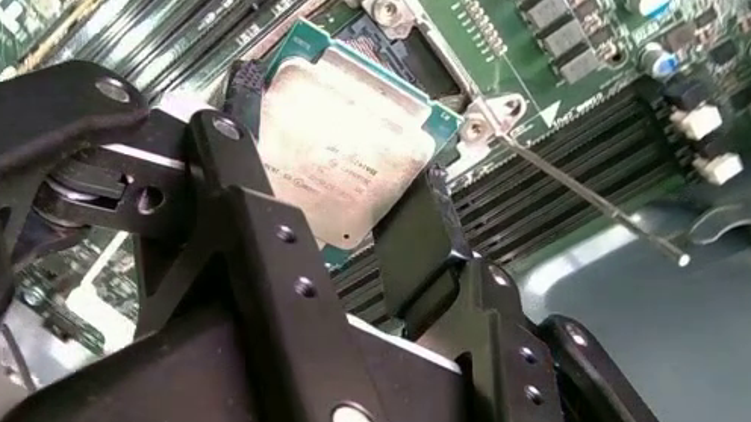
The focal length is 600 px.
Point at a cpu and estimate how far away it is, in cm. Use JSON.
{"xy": [342, 138], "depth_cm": 14.7}
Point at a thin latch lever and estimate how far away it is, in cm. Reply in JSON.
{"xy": [597, 200], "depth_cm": 15.3}
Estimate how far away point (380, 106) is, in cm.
14.3
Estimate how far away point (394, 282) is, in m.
0.15
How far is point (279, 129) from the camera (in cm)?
14.5
